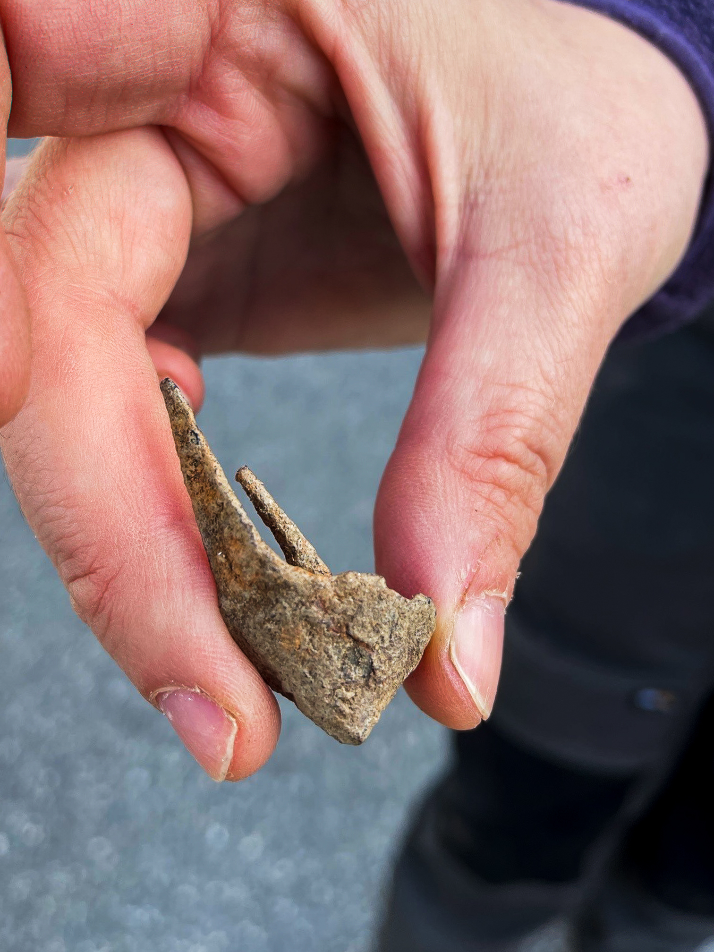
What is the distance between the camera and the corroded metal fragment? 18.9 centimetres.
